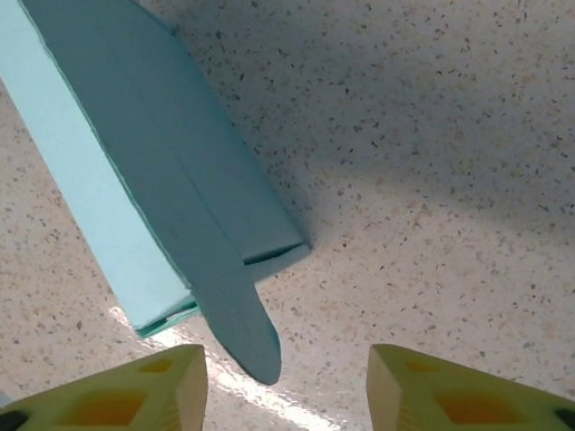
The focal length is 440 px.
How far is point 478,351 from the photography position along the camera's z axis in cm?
21.4

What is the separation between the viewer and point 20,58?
5.99 inches

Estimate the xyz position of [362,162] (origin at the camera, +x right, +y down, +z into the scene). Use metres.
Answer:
(0.039, -0.028, 0.228)

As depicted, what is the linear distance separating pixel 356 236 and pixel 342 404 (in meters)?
0.087

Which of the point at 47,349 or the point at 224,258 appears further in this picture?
the point at 47,349

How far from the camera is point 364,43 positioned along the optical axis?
22.8 centimetres

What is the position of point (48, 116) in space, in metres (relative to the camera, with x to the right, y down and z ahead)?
(-0.084, -0.035, 0.150)

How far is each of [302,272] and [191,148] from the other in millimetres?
103

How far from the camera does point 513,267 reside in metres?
0.211

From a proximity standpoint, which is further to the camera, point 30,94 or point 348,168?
point 348,168

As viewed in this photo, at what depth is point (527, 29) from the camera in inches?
8.30

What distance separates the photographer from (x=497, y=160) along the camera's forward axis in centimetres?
21.3

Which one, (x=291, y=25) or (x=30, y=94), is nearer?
(x=30, y=94)

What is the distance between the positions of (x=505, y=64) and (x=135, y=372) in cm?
21.7

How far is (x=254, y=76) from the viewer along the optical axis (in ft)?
0.791

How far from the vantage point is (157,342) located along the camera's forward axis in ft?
0.830

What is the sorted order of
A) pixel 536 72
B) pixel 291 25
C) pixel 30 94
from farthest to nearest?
pixel 291 25 → pixel 536 72 → pixel 30 94

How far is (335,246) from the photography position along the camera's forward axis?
23.0 cm

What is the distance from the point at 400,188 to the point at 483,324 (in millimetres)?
77

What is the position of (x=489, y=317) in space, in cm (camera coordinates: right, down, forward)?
(9.8, 5.0, 21.3)

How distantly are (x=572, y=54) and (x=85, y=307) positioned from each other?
29.6 cm

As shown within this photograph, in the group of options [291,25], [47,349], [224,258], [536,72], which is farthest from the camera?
[47,349]

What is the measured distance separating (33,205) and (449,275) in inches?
9.82
